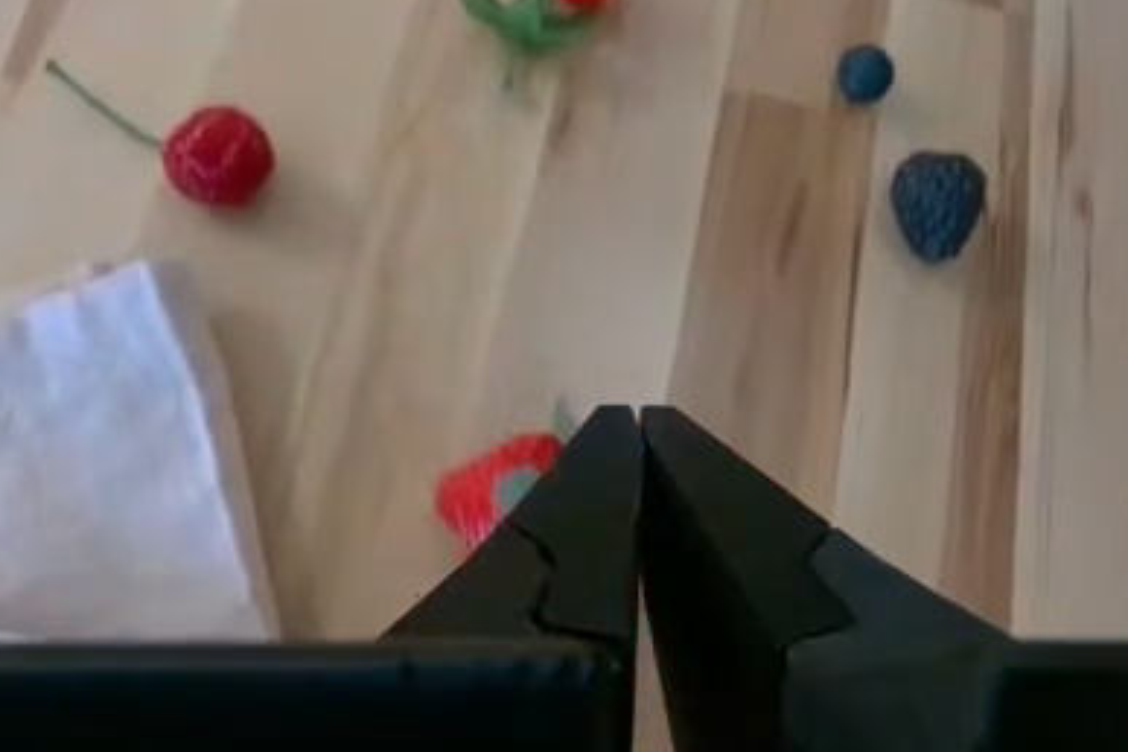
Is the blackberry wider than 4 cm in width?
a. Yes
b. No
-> b
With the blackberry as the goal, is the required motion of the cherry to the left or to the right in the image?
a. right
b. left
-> a
